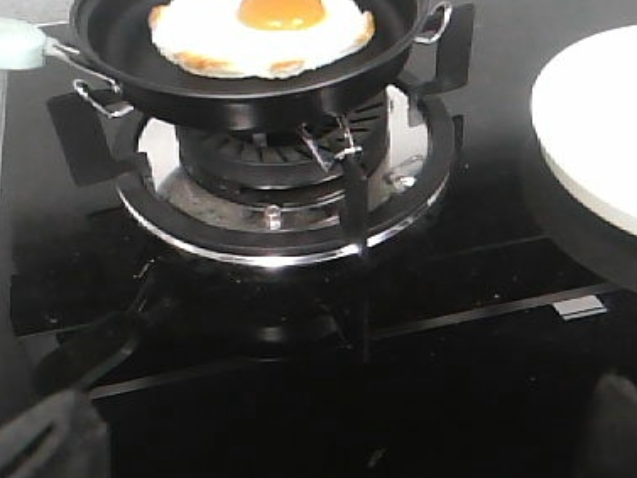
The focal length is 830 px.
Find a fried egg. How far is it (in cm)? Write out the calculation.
Location: (234, 27)
Edge pixels: (151, 28), (374, 28)
Apparent span = 374 − 151 = 223 px
Physical span ≈ 10.7 cm
Distance = focal length × physical span ÷ apparent span = 830 × 10.7 ÷ 223 = 39.8 cm
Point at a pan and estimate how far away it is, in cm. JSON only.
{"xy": [225, 103], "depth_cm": 33.3}
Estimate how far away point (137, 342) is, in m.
0.355
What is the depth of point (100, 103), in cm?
37.6
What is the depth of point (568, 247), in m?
0.391
